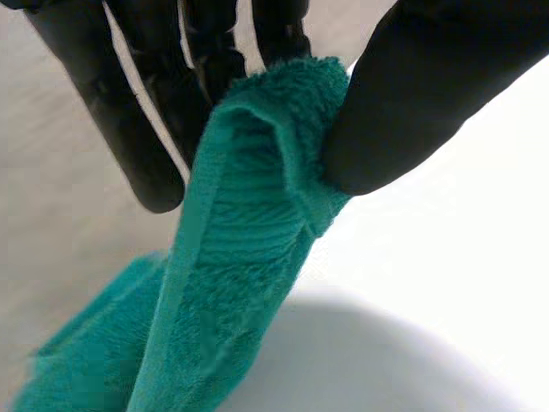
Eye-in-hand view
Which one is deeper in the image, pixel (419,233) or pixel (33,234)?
Pixel (33,234).
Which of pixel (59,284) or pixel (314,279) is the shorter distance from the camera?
Pixel (314,279).
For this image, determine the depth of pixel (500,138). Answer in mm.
299 millimeters.
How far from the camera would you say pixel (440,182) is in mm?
307 millimeters.
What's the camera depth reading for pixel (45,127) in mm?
516 millimeters.
